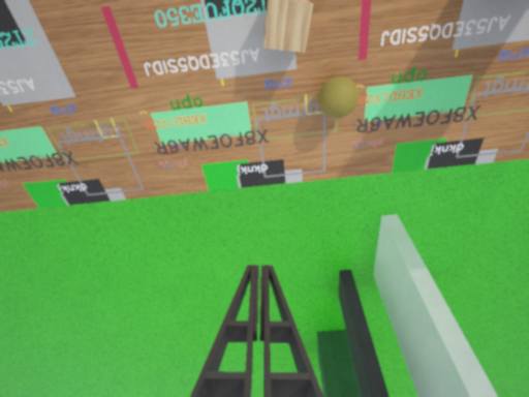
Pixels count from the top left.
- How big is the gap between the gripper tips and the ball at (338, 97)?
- ~9.4 inches
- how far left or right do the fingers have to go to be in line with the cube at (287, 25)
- right by 0.8 inches
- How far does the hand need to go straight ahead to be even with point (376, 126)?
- ~10.6 inches
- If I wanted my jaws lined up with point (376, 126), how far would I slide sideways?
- right by 5.4 inches
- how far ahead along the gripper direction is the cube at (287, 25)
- ~9.0 inches
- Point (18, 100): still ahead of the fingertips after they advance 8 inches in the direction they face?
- yes
